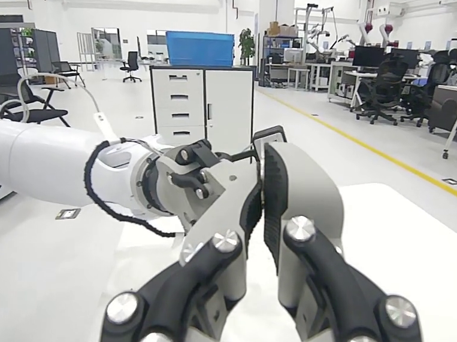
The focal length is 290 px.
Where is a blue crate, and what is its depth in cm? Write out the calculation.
Position in the image: (187, 48)
Endpoints: (167, 47), (233, 50)
Apparent size = sqrt((233 - 167)^2 + (50 - 47)^2) = 66 px
Physical size ≈ 47.1 cm
Depth = focal length * physical size / apparent size = 290 * 47.1 / 66 = 207.0 cm
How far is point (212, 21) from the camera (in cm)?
671.3
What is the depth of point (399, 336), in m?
0.06
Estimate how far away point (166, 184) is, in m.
0.24
